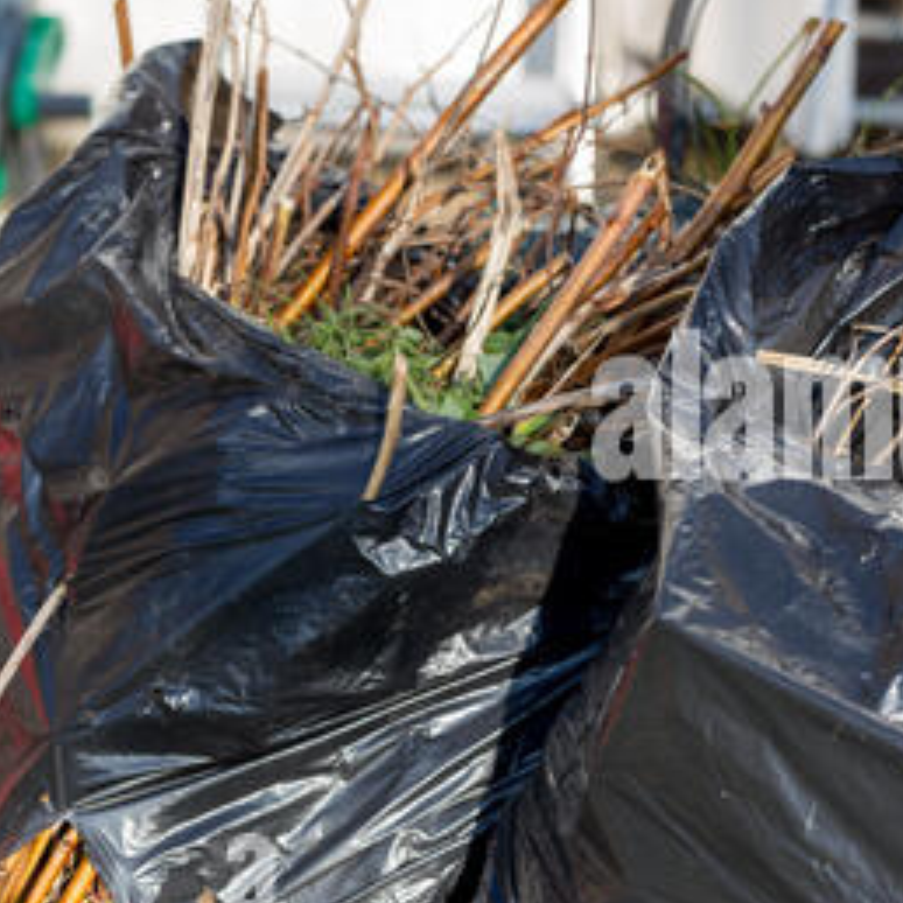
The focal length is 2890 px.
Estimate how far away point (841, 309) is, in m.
1.674
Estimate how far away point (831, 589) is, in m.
1.452
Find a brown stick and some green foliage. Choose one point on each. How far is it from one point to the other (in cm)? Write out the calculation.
Brown stick: pixel (432, 141), depth ≈ 177.8 cm
Green foliage: pixel (421, 358), depth ≈ 173.4 cm
Offset across the image ≈ 13.5 cm
Depth offset = 177.8 - 173.4 = 4.4 cm
Total distance = √(offset across the image² + depth offset²) = √(13.5² + 4.4²) = 14.2 cm
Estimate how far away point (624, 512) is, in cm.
164.5
